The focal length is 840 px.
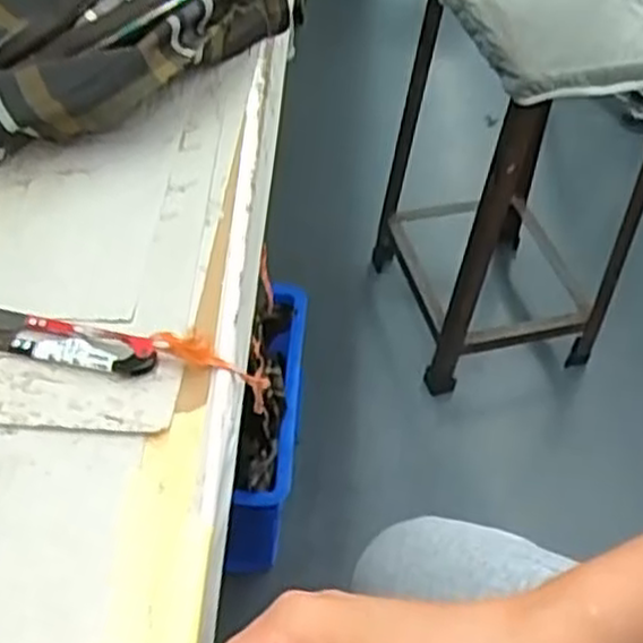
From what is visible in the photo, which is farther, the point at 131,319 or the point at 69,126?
the point at 69,126

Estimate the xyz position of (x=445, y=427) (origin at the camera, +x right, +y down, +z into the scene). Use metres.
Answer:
(0.197, 0.169, 1.326)

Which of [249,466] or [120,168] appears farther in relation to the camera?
[249,466]

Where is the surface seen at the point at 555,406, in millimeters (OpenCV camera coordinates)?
(380, 140, 1360)

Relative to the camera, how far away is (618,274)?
4.341 ft

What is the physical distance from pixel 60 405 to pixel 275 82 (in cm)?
31.5

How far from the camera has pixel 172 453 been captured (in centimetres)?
35.3

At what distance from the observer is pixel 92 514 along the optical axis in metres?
0.328

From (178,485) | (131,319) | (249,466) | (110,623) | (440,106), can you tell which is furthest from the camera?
(440,106)

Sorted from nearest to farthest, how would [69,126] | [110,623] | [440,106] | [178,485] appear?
[110,623] < [178,485] < [69,126] < [440,106]

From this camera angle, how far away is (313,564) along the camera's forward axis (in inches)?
43.56

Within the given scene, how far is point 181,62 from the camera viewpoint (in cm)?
49.0

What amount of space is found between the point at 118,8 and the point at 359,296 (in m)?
0.961

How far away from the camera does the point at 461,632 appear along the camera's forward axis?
0.839ft

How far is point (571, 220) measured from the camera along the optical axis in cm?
194.1

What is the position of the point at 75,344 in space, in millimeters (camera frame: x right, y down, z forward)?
(-113, 11, 380)

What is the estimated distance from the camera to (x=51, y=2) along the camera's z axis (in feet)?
1.704

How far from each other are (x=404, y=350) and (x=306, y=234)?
11.64 inches

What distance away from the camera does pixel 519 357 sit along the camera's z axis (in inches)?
52.15

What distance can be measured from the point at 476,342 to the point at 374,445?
0.730 ft

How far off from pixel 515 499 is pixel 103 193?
41.27 inches

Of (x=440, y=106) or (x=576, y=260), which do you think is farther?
(x=440, y=106)

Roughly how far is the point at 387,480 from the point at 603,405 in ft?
1.294
